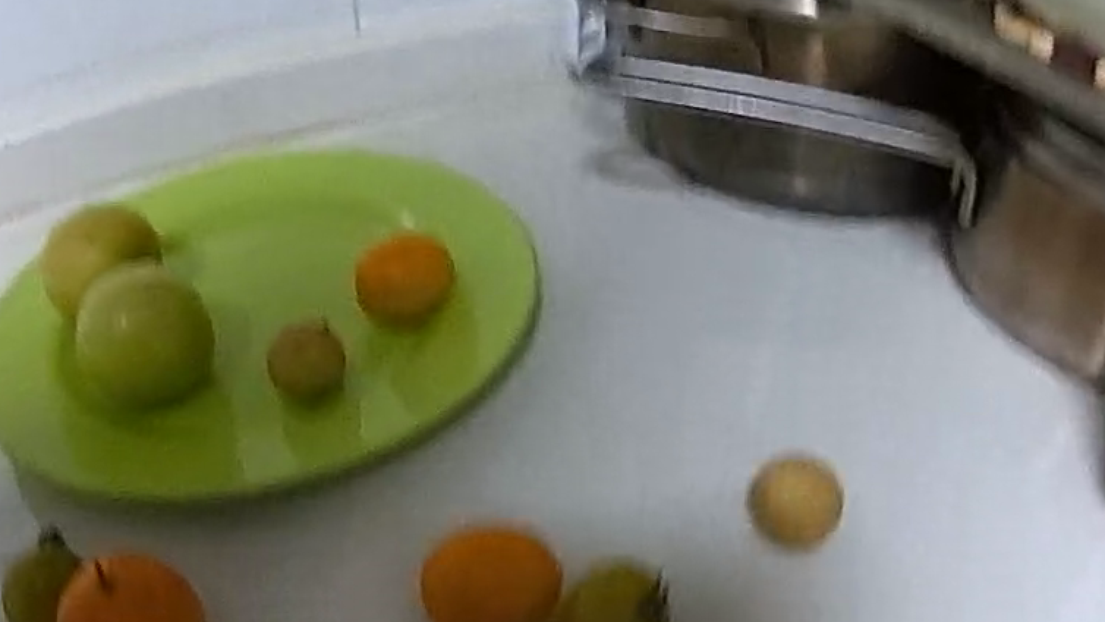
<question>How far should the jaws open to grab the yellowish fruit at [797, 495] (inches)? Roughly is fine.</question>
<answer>Approximately 1 inch.</answer>
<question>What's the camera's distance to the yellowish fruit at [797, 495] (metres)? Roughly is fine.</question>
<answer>Depth: 0.25 metres.</answer>
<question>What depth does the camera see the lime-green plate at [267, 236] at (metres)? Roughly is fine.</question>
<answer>0.38 metres or so.</answer>
